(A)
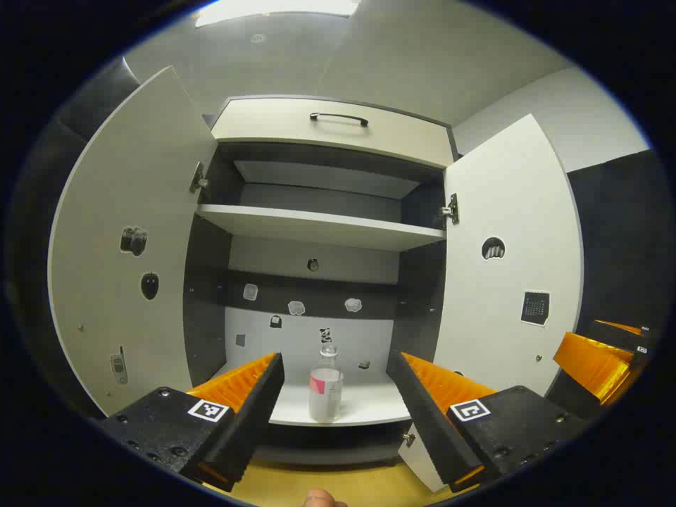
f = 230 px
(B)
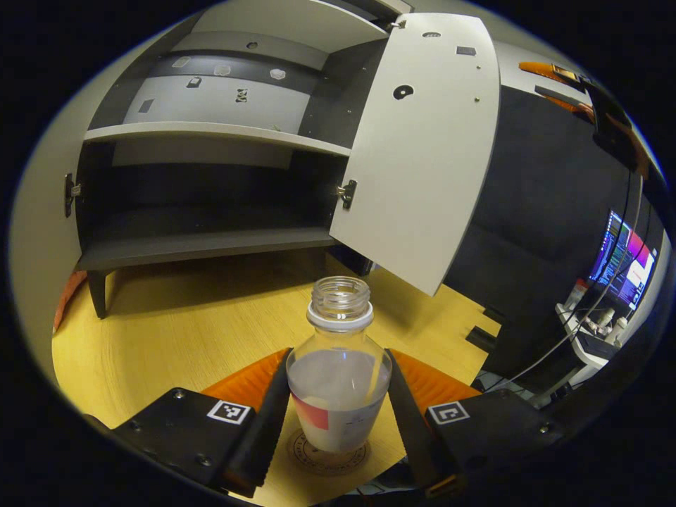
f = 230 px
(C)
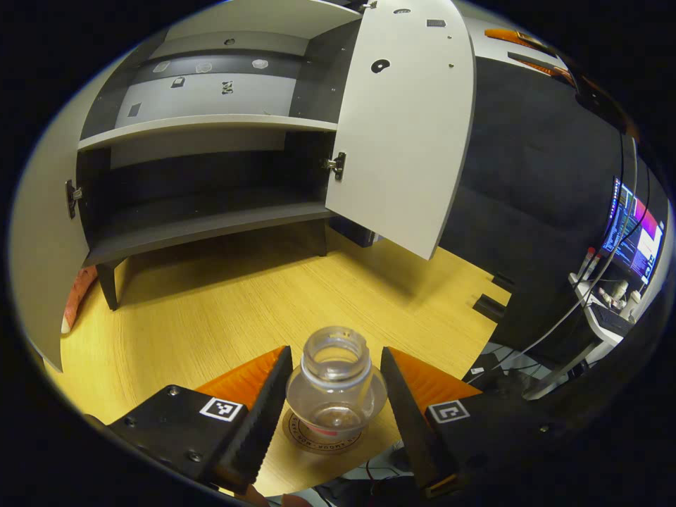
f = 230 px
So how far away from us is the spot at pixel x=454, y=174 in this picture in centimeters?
22.5 cm
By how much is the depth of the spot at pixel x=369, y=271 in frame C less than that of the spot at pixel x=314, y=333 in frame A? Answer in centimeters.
14.6 cm
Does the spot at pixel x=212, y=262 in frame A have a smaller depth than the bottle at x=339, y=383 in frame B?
nope
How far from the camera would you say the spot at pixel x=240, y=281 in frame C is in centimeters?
35.8 cm
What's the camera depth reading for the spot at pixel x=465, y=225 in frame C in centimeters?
94.8 cm
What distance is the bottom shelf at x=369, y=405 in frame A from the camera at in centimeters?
40.2 cm
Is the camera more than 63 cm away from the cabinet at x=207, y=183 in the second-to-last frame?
nope
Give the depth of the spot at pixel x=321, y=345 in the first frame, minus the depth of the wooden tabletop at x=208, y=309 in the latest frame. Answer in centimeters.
29.9 cm
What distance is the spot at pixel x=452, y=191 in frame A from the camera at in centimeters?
38.3 cm
